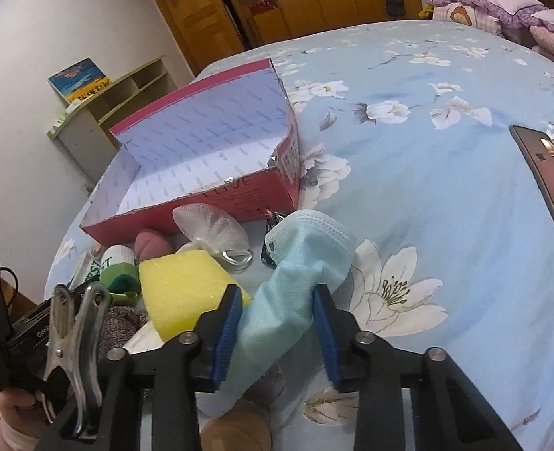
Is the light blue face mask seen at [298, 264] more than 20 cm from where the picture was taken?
nope
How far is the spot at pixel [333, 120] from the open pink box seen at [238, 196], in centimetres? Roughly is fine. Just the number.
16
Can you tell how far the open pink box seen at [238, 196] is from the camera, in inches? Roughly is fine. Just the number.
7
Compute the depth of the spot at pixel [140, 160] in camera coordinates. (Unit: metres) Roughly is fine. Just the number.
0.35
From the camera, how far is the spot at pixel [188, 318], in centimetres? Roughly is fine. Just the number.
12
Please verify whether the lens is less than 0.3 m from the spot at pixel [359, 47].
nope
